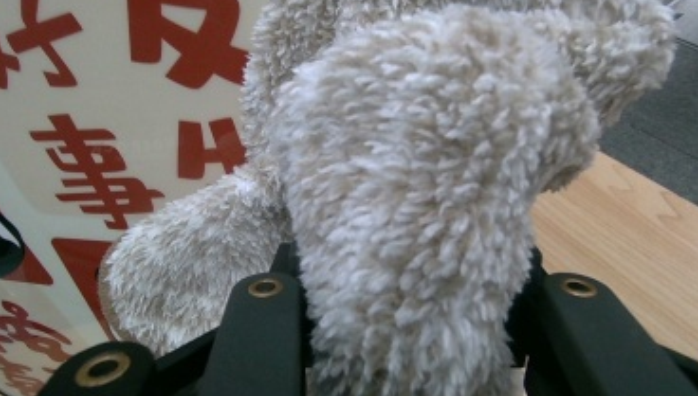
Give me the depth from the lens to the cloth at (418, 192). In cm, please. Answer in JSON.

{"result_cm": 6.8}

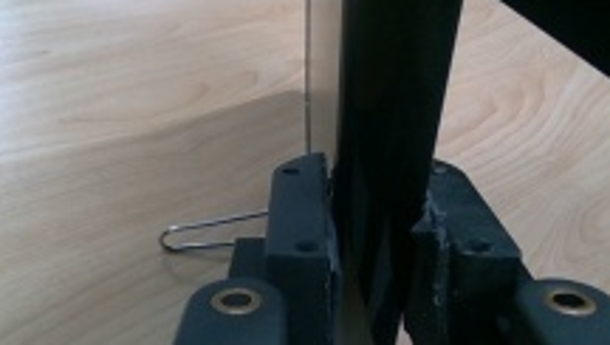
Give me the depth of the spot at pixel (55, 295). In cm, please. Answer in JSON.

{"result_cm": 25.1}

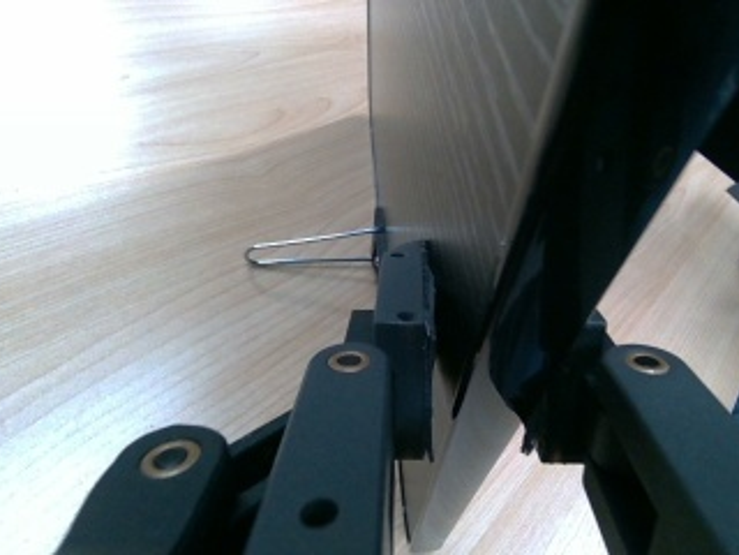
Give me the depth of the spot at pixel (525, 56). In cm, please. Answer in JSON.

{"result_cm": 5.5}

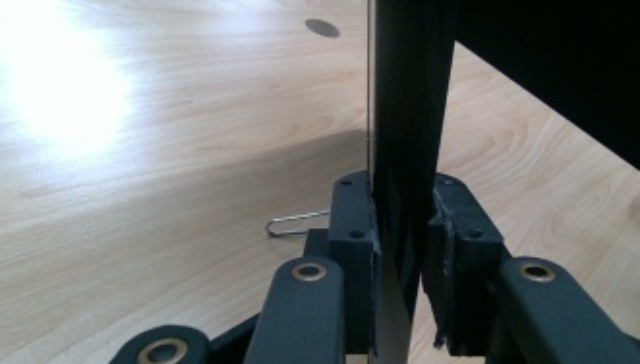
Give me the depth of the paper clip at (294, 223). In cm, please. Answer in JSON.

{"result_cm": 30.7}

